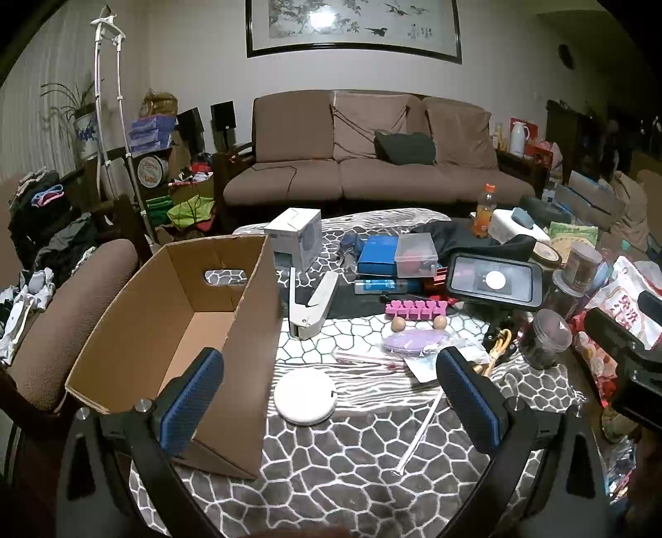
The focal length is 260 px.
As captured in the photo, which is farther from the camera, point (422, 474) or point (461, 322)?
point (461, 322)

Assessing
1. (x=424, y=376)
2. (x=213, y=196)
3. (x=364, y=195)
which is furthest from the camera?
(x=213, y=196)

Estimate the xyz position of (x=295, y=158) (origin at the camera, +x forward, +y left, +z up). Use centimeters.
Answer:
(159.2, 23.2, 80.8)

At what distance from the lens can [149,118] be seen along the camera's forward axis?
1.235m

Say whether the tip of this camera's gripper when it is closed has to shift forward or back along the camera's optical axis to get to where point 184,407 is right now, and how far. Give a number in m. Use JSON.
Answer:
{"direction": "back", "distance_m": 0.060}

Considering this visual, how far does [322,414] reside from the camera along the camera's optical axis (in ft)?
0.905

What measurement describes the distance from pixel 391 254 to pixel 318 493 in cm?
43.5

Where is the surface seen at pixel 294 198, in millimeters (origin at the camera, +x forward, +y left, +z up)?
(1216, 173, 393)

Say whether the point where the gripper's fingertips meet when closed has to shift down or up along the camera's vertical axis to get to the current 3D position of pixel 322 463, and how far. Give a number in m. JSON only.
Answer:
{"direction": "down", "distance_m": 0.179}

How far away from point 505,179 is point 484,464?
1.680 meters

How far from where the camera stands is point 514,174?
53.75 inches

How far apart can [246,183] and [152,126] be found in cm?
103.6

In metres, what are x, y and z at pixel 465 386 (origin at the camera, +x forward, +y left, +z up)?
(0.079, -0.050, -0.040)

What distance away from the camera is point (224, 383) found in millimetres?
193

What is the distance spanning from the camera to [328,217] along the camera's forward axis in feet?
4.272

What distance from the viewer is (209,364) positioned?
0.093 meters

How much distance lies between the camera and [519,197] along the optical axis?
119.9 centimetres

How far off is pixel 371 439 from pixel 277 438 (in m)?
0.115

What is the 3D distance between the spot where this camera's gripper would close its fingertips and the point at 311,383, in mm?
207

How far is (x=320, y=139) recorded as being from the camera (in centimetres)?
152.7

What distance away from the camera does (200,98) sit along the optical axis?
1.475 metres

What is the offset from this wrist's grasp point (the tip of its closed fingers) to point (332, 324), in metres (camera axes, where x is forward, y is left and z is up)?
(0.290, -0.004, -0.043)

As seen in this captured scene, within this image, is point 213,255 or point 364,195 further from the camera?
point 364,195

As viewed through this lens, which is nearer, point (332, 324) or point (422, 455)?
point (422, 455)

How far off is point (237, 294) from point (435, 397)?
1.153ft

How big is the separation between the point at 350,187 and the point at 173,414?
1.265m

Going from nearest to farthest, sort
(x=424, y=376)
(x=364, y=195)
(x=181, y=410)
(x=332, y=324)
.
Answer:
1. (x=181, y=410)
2. (x=424, y=376)
3. (x=332, y=324)
4. (x=364, y=195)
